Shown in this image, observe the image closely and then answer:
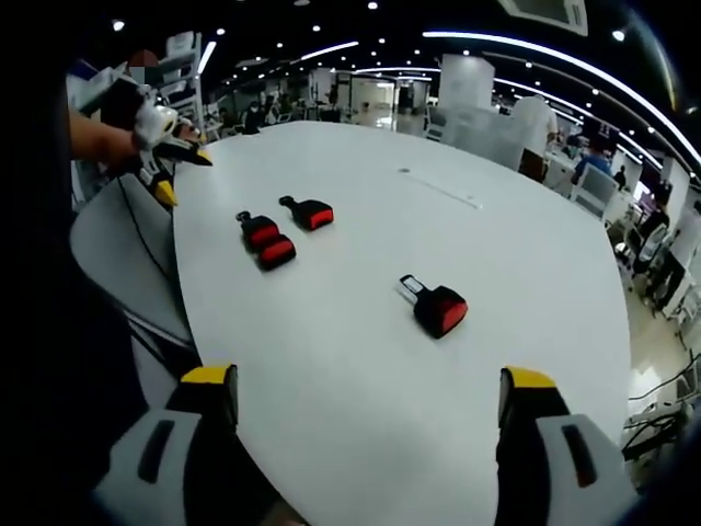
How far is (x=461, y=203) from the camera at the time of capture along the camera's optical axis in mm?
490

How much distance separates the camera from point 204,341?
0.22 metres

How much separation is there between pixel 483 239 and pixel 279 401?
15.95 inches

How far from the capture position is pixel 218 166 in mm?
745

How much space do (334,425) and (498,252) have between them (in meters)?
0.36

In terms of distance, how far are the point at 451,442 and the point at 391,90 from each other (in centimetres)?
657.5

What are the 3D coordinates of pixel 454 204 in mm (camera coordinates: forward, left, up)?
(482, -217, 146)

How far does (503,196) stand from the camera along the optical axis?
560 mm

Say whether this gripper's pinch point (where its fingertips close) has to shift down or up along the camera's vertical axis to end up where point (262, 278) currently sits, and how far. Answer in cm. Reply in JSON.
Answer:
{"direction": "up", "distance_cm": 4.8}

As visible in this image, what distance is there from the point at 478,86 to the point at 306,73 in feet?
14.14

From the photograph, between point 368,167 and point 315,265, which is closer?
point 315,265

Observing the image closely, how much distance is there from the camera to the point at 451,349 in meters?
0.23

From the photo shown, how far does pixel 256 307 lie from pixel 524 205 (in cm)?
70.5

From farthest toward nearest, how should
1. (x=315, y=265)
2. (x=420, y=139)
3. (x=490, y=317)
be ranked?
(x=420, y=139), (x=315, y=265), (x=490, y=317)

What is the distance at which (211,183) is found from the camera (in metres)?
0.59

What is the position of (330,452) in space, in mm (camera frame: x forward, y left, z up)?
(148, 23, -152)

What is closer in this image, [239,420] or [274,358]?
[239,420]

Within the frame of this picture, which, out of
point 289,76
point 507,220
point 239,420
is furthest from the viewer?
point 289,76

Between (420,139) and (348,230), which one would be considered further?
(420,139)

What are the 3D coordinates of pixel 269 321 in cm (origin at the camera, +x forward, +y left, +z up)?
(24.5, 10.0, -6.0)

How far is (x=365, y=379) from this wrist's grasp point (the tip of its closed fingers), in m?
0.09

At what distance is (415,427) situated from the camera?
0.17m

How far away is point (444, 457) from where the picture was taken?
0.14m

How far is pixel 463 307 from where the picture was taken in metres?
0.23

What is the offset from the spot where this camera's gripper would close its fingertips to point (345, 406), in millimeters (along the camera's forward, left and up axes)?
(56, 15, -60)

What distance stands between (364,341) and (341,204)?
0.30 meters

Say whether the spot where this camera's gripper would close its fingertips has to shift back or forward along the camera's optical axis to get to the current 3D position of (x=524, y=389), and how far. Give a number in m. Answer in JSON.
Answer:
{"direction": "back", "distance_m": 0.057}
